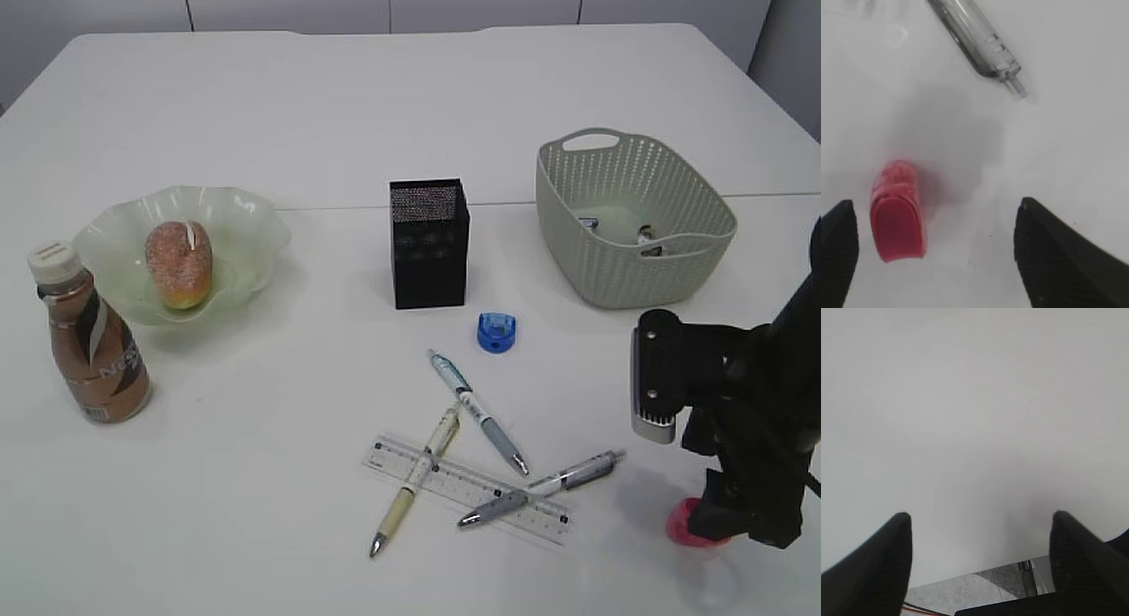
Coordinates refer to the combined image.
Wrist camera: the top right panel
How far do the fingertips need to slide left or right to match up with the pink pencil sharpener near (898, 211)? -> left: 14 mm
